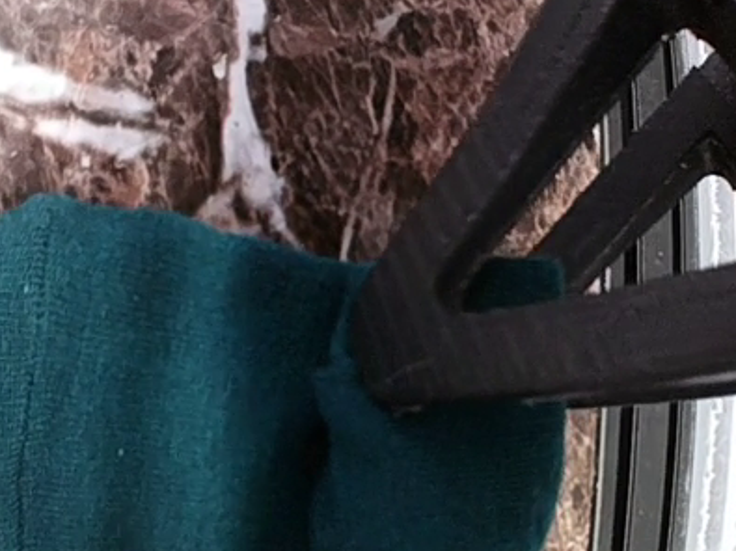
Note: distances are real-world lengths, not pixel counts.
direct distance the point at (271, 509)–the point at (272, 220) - 4 centimetres
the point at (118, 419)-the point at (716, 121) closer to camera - the point at (118, 419)
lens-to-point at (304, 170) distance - 10 centimetres
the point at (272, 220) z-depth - 9 centimetres
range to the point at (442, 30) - 12 centimetres
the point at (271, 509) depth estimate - 8 centimetres
